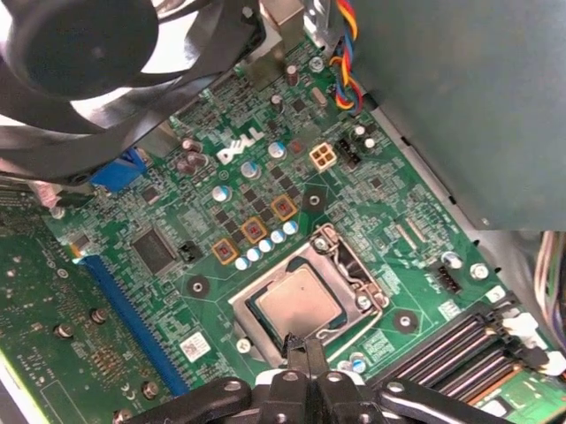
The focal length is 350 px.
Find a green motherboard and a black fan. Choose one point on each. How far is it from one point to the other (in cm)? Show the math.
Green motherboard: pixel (179, 286), depth ≈ 18.2 cm
Black fan: pixel (72, 52), depth ≈ 8.2 cm
Difference across the image ≈ 7.6 cm
Depth difference = 18.2 − 8.2 = 10.0 cm
Straight-line distance = √(difference across the image² + depth difference²) = √(7.6² + 10.0²) = 12.6 cm
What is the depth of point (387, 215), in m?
0.176
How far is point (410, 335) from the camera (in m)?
0.173
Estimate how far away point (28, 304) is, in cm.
13.1
